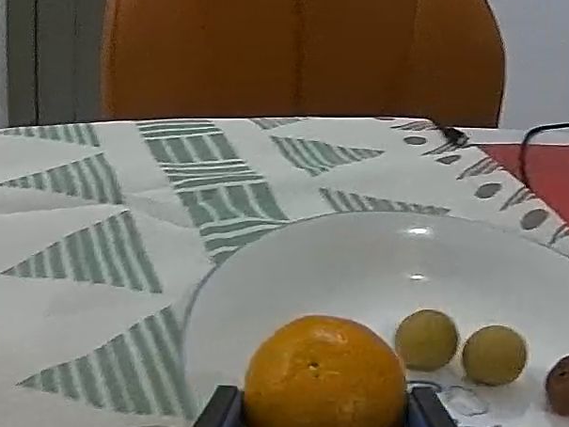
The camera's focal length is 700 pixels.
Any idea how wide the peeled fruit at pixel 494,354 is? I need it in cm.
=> About 2.7 cm
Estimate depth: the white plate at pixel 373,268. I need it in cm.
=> About 32.3 cm
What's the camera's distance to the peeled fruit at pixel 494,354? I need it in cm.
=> About 27.4 cm
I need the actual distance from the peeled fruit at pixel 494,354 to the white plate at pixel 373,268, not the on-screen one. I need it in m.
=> About 0.075 m
